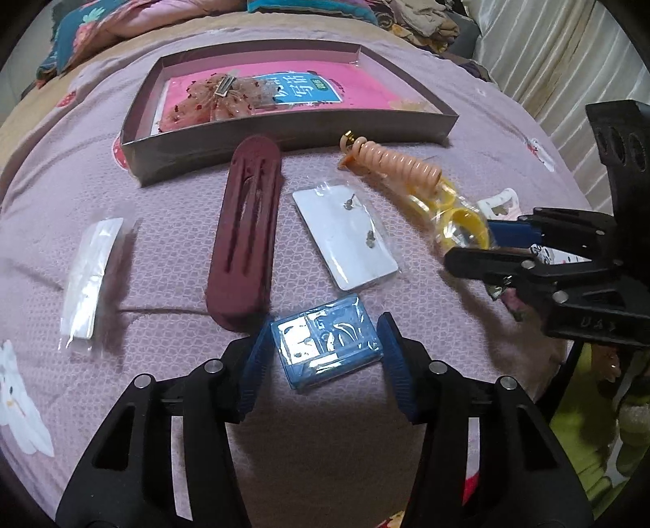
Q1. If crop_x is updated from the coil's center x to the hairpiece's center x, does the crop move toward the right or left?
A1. Left.

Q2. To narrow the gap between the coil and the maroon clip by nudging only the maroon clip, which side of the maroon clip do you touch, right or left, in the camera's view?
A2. Left.

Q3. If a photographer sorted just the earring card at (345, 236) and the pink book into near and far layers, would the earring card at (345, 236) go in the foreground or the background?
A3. The foreground.

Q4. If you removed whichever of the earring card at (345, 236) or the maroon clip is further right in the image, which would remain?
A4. The maroon clip.

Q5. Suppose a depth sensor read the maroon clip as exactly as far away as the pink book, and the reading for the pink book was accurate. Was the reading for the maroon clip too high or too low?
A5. Too high.

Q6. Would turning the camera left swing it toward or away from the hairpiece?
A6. Toward.

